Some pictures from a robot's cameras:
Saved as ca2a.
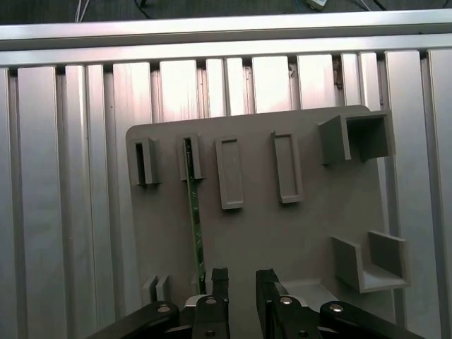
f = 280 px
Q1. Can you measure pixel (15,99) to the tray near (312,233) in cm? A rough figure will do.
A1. 28cm

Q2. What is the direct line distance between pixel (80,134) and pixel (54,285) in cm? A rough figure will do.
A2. 13cm

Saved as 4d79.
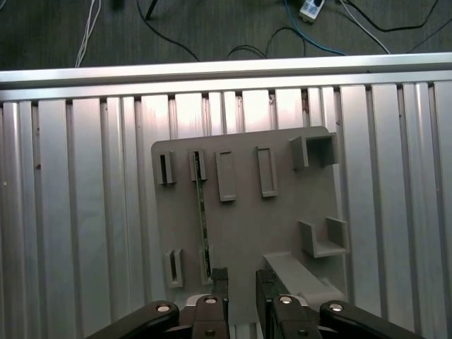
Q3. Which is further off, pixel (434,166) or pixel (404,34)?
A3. pixel (404,34)

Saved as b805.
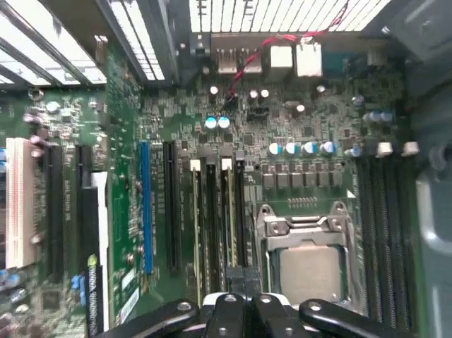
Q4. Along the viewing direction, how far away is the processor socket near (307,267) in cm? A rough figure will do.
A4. 20cm

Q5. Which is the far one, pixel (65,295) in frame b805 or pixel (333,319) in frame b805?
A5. pixel (65,295) in frame b805

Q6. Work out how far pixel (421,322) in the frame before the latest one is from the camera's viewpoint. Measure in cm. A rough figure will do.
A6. 33cm

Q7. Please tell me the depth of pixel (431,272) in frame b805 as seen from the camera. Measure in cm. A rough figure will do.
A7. 20cm

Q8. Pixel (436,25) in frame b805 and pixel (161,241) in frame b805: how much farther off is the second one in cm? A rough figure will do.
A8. 5cm

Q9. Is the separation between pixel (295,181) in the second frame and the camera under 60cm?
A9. yes

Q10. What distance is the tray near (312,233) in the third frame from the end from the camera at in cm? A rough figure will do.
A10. 23cm

